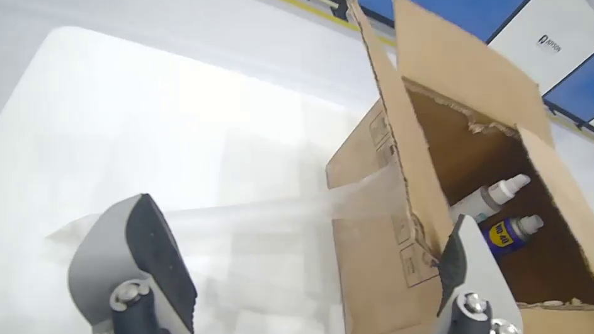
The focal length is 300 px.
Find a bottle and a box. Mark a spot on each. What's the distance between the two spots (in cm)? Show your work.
Bottle: at (506, 236), depth: about 38.3 cm
Box: at (458, 118), depth: about 35.3 cm
Gap across the image: about 16.2 cm
Depth gap = 38.3 - 35.3 = 3.0 cm
Distance = sqrt(gap across the image^2 + depth gap^2) = sqrt(16.2^2 + 3.0^2) = 16.5 cm
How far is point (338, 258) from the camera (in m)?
0.356
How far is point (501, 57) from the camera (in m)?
0.419
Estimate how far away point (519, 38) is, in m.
2.722
